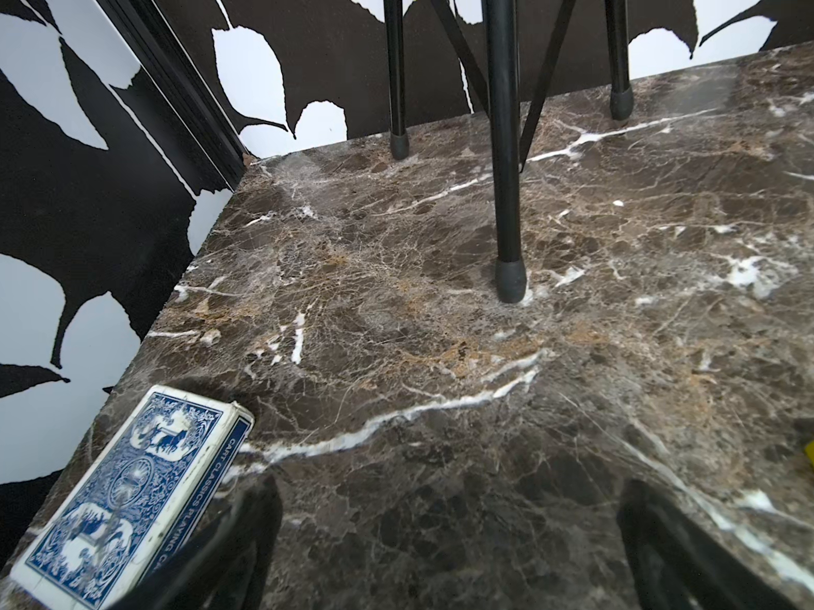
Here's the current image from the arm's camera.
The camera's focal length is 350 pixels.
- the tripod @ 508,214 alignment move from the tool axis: Right by 0.034 meters, then up by 0.044 meters
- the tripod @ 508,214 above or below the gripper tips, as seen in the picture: Above
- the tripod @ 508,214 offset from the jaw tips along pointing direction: 0.116 meters
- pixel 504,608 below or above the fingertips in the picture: Below
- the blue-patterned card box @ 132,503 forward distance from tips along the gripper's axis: 0.040 meters
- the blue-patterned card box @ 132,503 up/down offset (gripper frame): Down by 0.062 meters
